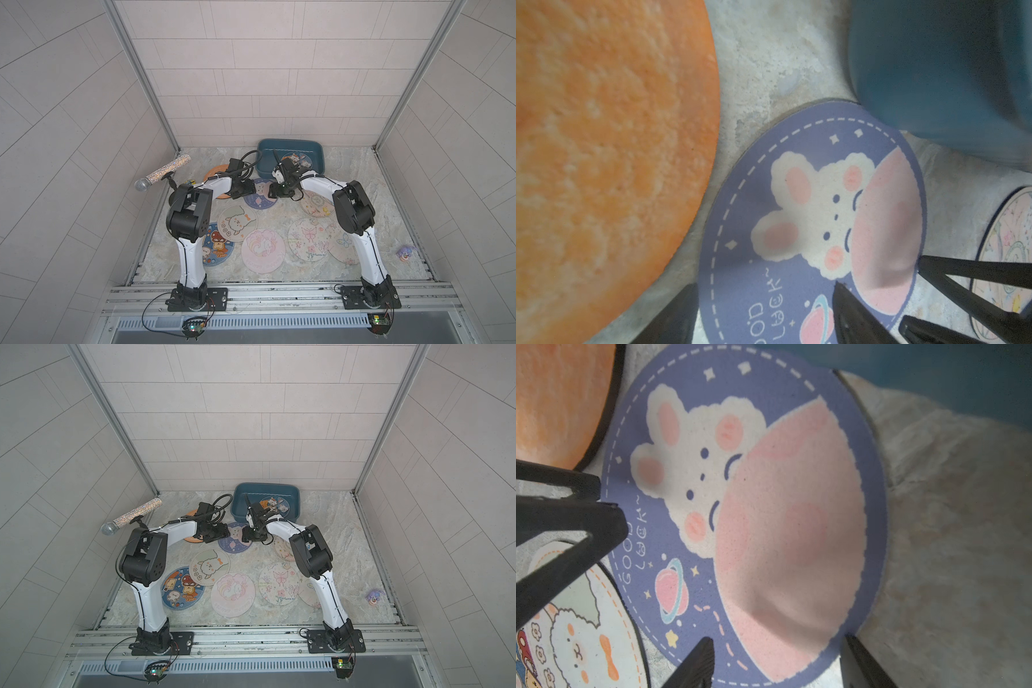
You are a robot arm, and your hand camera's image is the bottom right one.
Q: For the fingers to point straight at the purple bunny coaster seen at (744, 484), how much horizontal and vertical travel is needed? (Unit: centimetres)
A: left: 1.8 cm; up: 5.3 cm
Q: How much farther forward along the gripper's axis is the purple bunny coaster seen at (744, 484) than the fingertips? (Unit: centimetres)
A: around 4.3 cm
